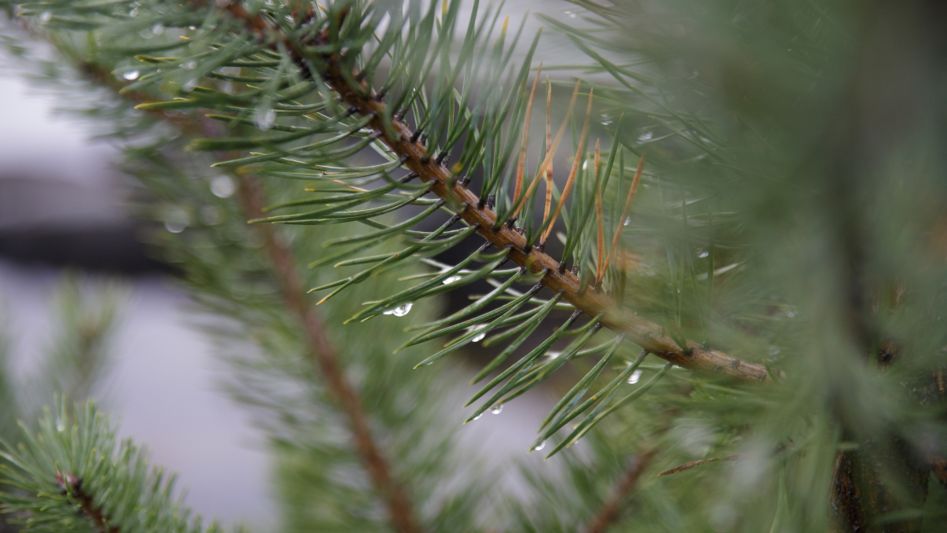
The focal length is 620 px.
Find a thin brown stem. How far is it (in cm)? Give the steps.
Location: (488, 219)
Endpoints: (230, 7), (768, 378)
Span in pixels = √((768 - 230)² + (378 - 7)²) = 654 px
Physical span ≈ 15.9 cm
Distance = focal length × physical span / span in pixels = 620 × 15.9 / 654 = 15.1 cm
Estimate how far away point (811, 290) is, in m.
0.109
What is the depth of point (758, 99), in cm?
10.5
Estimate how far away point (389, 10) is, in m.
0.126
